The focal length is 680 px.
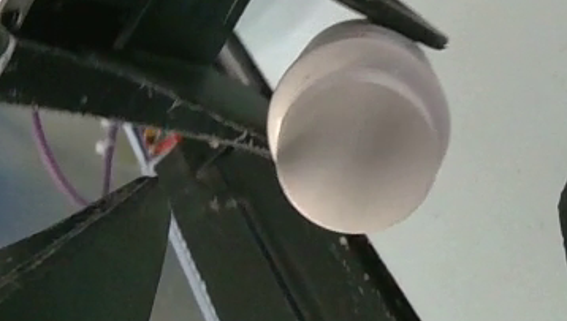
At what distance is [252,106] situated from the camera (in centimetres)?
25.1

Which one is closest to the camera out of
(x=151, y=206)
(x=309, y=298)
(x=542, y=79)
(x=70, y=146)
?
(x=151, y=206)

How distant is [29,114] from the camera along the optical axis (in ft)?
2.51

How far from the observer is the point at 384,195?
0.16 metres

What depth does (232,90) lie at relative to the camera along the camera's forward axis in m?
0.26

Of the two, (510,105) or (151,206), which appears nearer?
(151,206)

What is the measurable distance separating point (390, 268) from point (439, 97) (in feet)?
1.01

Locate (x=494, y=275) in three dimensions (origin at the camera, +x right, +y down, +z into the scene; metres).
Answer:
(0.134, 0.073, 0.423)

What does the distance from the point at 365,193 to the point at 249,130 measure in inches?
2.90

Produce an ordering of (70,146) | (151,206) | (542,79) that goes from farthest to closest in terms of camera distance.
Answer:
(70,146), (542,79), (151,206)

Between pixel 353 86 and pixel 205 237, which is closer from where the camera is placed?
pixel 353 86

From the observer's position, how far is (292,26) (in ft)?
1.92

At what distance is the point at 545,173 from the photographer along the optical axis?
421mm

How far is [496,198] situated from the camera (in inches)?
17.14

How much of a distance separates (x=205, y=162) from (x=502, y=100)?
25.6 centimetres

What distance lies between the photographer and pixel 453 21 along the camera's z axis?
0.49 meters

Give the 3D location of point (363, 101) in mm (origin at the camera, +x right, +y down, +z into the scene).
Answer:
(19, -14, 156)

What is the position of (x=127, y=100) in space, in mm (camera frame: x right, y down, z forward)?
(-47, -19, 216)

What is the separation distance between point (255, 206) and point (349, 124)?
389 millimetres

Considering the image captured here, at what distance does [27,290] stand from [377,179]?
3.43 inches

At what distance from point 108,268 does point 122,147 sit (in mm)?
551

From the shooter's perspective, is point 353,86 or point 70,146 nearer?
point 353,86

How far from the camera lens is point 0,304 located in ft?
0.29
